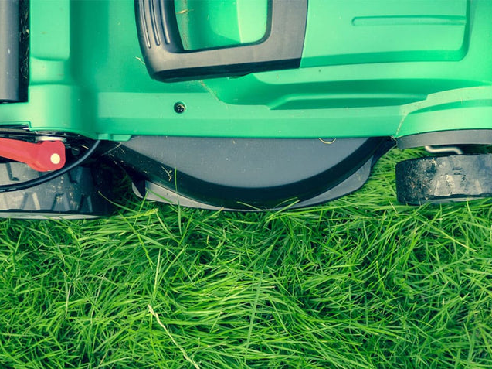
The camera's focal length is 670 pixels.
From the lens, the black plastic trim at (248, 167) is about 70.2 cm away.
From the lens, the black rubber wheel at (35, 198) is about 69.2 cm away.
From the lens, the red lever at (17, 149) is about 63.0 cm away.
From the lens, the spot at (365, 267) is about 77.1 cm away.
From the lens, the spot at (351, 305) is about 76.2 cm away.
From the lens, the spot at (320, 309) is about 76.2 cm away.
